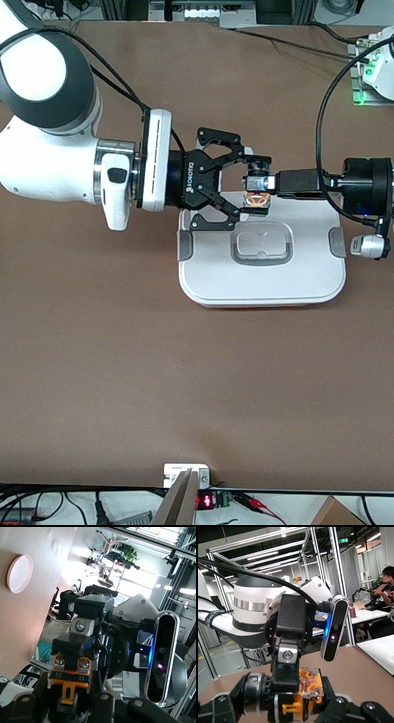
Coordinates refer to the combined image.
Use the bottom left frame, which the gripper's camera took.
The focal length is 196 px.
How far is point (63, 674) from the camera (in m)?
0.130
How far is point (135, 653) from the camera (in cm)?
22.3
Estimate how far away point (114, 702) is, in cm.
11.3
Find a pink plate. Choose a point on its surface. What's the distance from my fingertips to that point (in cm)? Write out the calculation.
Where the fingertips would meet: at (70, 682), depth ≈ 16.4 cm
Pink plate: at (20, 573), depth ≈ 87.4 cm
Ahead = object depth - fingertip depth = 87.4 - 16.4 = 71.0 cm
Right of the fingertips ≈ -27.3 cm
Down from the fingertips ≈ -22.0 cm
Total distance = sqrt(ahead^2 + right^2 + down^2) = sqrt(71.0^2 + (-27.3)^2 + (-22.0)^2) = 79.2 cm
